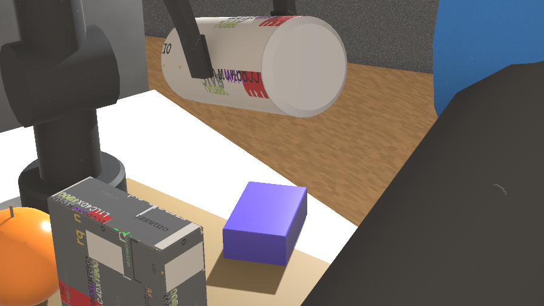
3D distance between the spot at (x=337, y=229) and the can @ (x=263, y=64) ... 398 millimetres.
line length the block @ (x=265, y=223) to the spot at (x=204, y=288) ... 262 millimetres.
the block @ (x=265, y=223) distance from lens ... 831 millimetres.
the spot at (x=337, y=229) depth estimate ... 879 millimetres.
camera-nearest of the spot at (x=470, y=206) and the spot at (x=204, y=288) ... The spot at (x=470, y=206).
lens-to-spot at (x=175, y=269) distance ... 546 millimetres.
